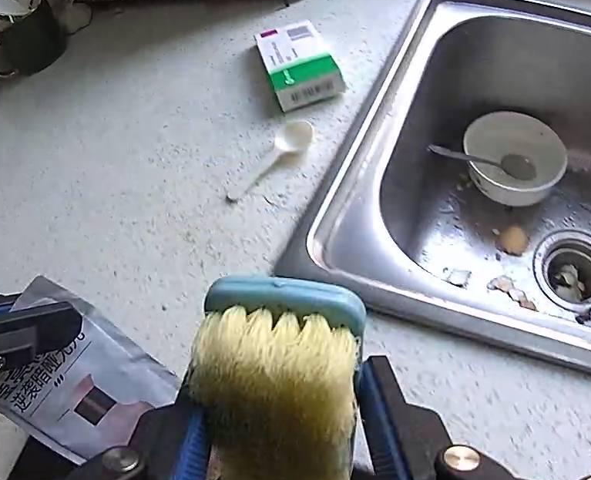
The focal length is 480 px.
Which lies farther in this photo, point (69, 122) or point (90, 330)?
point (69, 122)

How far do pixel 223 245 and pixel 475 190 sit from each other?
34.9 cm

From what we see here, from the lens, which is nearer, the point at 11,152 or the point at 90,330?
the point at 90,330

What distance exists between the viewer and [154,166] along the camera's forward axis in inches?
15.00

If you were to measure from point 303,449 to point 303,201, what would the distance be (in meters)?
0.235

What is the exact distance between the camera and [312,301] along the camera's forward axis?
0.103m

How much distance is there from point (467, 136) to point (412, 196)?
135 millimetres

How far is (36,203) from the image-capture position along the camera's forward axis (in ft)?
1.286

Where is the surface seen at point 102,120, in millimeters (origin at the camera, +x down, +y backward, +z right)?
(-122, -442, -195)

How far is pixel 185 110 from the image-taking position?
1.367 ft

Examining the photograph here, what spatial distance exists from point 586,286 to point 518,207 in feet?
0.404

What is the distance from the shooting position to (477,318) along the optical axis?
244 mm

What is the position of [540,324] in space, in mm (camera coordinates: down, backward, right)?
(47, -235, 137)

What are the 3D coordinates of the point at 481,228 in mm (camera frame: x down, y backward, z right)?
(-14, -507, 211)

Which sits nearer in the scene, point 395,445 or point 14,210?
point 395,445

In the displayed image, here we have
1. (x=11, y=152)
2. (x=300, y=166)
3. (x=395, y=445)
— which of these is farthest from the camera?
(x=11, y=152)

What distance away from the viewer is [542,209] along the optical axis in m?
0.504

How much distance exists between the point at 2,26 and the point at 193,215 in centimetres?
44.4

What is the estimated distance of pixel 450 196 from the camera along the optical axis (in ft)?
1.752

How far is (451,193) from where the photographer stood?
1.759 feet

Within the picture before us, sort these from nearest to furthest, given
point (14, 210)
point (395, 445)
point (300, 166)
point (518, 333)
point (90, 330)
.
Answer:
point (395, 445) → point (90, 330) → point (518, 333) → point (300, 166) → point (14, 210)

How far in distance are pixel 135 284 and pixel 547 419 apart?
0.272 metres

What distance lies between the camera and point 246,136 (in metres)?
0.377
